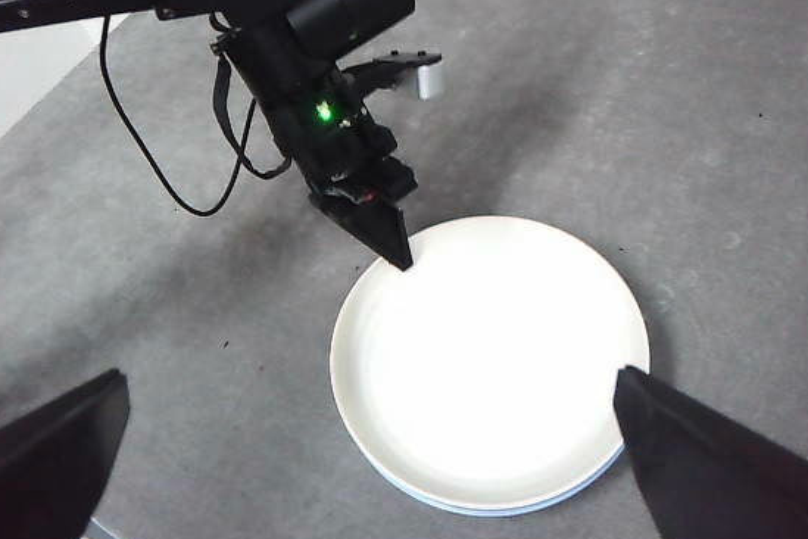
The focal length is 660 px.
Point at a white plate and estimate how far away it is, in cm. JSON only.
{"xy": [474, 360], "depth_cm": 46.2}
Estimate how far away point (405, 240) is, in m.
0.49
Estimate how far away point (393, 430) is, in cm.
44.4
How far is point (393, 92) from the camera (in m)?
0.67
